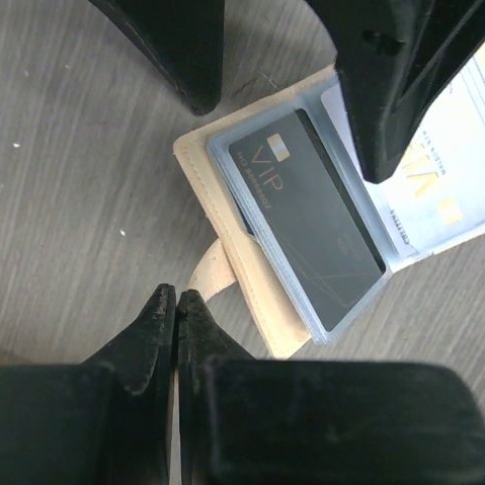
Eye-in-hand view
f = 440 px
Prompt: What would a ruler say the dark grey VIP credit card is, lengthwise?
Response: 83 mm.

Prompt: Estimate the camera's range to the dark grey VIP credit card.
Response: 179 mm.

